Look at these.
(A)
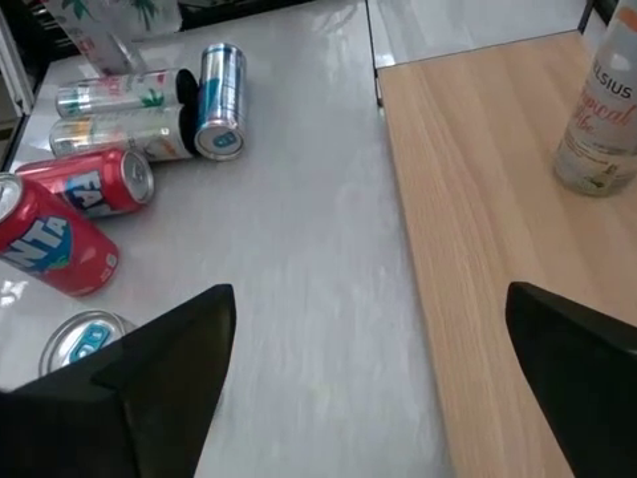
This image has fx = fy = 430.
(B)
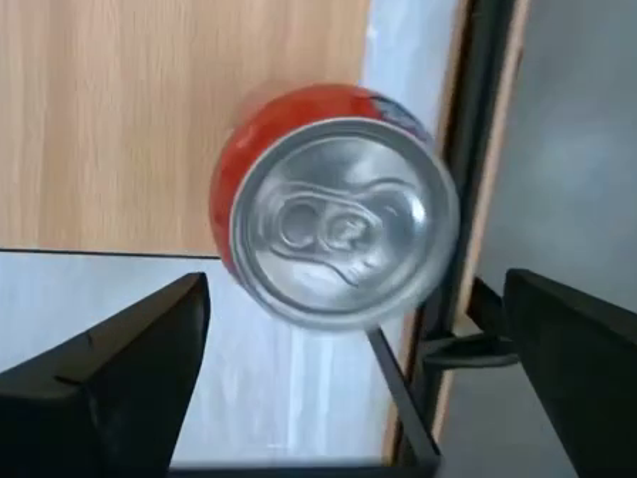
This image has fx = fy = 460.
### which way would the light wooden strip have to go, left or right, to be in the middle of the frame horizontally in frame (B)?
right

